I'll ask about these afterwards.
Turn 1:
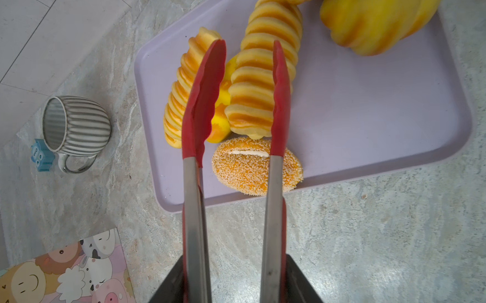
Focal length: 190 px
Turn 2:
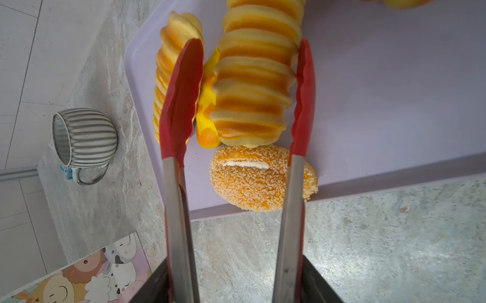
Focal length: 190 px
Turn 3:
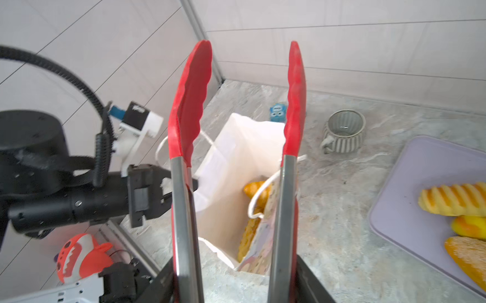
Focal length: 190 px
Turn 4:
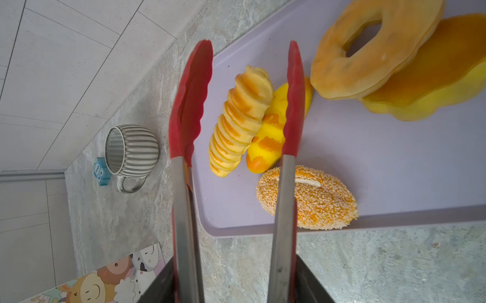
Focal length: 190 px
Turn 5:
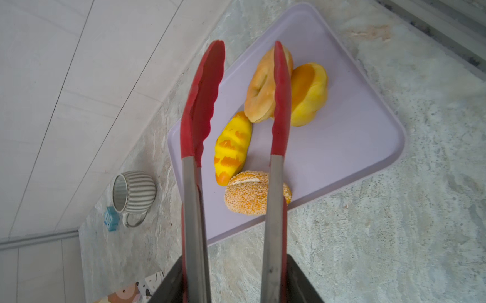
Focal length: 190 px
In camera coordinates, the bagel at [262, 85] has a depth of 28 cm.
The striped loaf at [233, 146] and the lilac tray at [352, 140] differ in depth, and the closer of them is the lilac tray.
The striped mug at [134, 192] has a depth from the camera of 42 cm.
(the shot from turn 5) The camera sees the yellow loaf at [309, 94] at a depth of 23 cm.
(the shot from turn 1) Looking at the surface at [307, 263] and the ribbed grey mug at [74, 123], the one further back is the ribbed grey mug at [74, 123].
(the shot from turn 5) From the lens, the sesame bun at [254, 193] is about 26 cm away.
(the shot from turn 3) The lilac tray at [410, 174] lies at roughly 45 cm from the camera.
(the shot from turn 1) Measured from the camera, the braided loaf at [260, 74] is 19 cm away.
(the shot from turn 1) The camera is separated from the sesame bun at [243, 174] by 20 cm.
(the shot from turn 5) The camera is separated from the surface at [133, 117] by 52 cm.
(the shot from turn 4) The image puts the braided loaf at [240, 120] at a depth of 21 cm.
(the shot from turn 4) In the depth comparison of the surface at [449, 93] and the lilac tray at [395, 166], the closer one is the surface at [449, 93].
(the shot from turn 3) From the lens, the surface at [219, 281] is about 45 cm away.
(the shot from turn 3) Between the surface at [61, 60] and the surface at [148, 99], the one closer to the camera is the surface at [61, 60].
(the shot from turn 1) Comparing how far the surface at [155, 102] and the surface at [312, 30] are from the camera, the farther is the surface at [155, 102].
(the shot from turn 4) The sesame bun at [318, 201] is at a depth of 19 cm.
